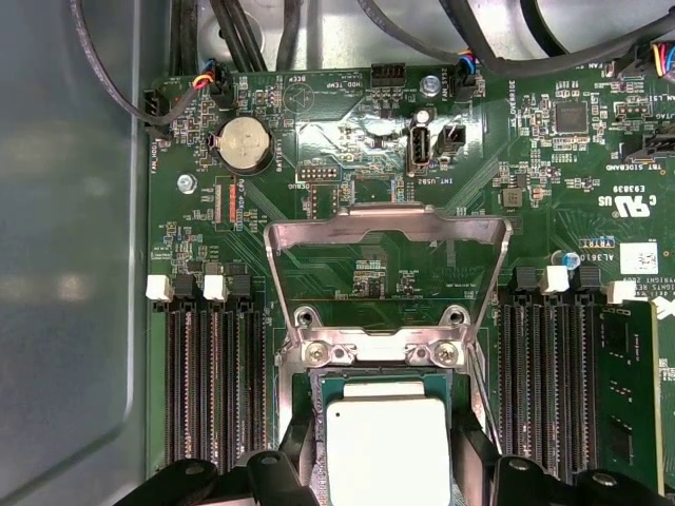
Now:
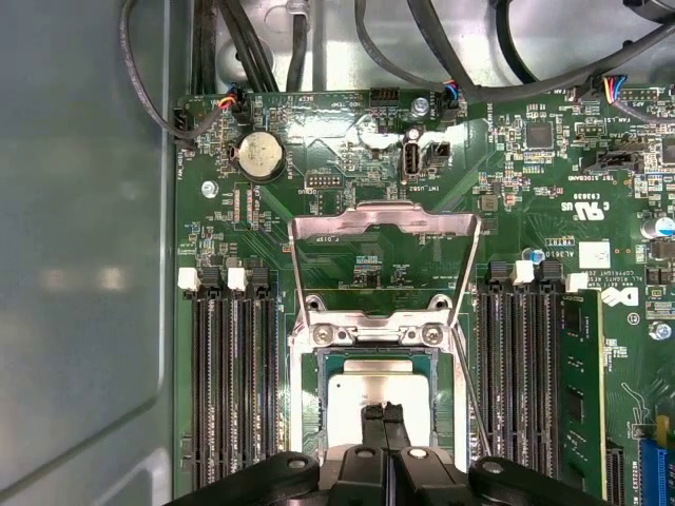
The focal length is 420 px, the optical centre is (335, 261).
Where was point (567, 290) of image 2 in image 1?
[610, 301]
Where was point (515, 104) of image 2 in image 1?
[542, 82]
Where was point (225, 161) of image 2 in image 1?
[204, 152]
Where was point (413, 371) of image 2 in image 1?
[426, 394]
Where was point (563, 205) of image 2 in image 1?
[601, 199]
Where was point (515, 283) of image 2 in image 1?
[545, 292]
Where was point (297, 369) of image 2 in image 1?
[288, 392]
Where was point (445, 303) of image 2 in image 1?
[461, 315]
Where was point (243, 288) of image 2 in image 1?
[222, 298]
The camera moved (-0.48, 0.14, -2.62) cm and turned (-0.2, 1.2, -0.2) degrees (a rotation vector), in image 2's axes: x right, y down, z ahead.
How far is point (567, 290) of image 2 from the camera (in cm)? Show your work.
Same point in image 1: (610, 301)
Lens distortion: small
Without the rotation = (610, 301) rotated by (0.2, -1.2, 0.2) degrees = (597, 300)
Parallax in x = 597 − 567 = 30 px
Pixels from centre = 597 − 335 = 262 px
Depth = (focal length × move right − pixels from centre × move ahead) / parallax = (420 × (-0.48) − 262 × (-2.62)) / 30 = (-201.6 − (-686.44)) / 30 = 484.84 / 30 = 16.2 cm
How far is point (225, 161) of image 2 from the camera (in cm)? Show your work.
Same point in image 1: (204, 152)
Lens distortion: small
Without the rotation = (204, 152) rotated by (0.2, -1.2, 0.2) degrees = (195, 149)
Parallax in x = 195 − 225 = -30 px
Pixels from centre = 195 − 335 = -140 px
Depth = (focal length × move right − pixels from centre × move ahead) / parallax = (420 × (-0.48) − (-140) × (-2.62)) / (-30) = (-201.6 − 366.8) / (-30) = -568.4 / (-30) = 18.9 cm
